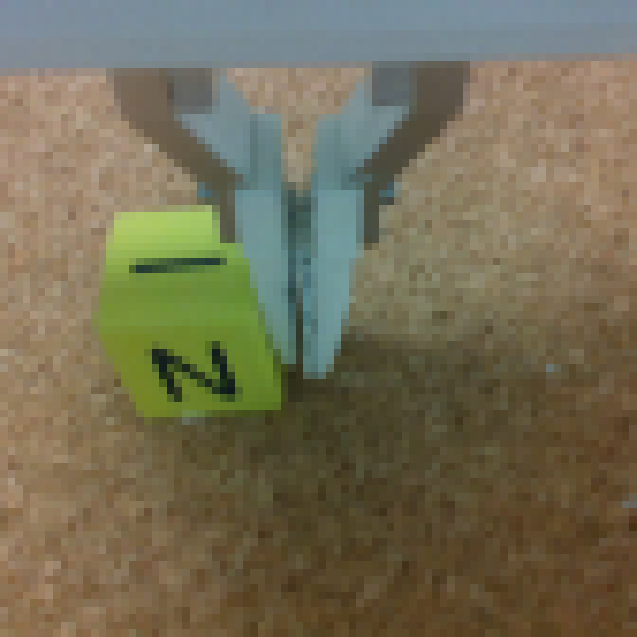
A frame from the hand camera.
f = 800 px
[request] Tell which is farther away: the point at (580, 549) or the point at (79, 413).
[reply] point at (79, 413)
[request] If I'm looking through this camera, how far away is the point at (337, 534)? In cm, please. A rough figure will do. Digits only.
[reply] 16
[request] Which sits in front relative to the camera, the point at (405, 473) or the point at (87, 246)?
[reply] point at (405, 473)
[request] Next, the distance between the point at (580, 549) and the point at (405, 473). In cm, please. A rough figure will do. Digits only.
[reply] 4
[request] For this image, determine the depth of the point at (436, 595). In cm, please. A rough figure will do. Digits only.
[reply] 15
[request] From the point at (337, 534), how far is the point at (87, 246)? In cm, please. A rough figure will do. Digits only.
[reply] 11
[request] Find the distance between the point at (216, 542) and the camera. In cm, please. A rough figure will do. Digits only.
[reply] 17
